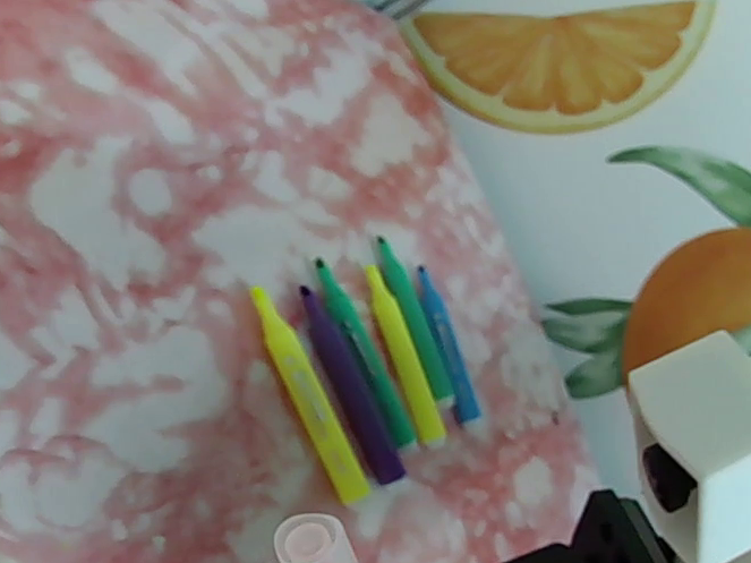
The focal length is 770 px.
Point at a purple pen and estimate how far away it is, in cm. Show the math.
Pixel: (350, 387)
Edges: (303, 285), (394, 482)
Size in the image = √((394 − 303)² + (482 − 285)²) = 217 px
True size ≈ 11.7 cm
Distance from the camera = focal length × true size ÷ size in the image = 770 × 11.7 ÷ 217 = 41.5 cm
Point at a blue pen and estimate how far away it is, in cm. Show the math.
Pixel: (466, 404)
Edges: (422, 266), (470, 420)
Size in the image = √((470 − 422)² + (420 − 266)²) = 161 px
True size ≈ 11.4 cm
Distance from the camera = focal length × true size ÷ size in the image = 770 × 11.4 ÷ 161 = 54.5 cm
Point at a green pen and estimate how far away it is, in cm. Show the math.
Pixel: (334, 299)
Edges: (317, 260), (409, 444)
Size in the image = √((409 − 317)² + (444 − 260)²) = 206 px
True size ≈ 11.8 cm
Distance from the camera = focal length × true size ÷ size in the image = 770 × 11.8 ÷ 206 = 44.1 cm
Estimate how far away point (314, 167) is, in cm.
49.3
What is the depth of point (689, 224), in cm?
65.6
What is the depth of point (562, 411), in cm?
69.3
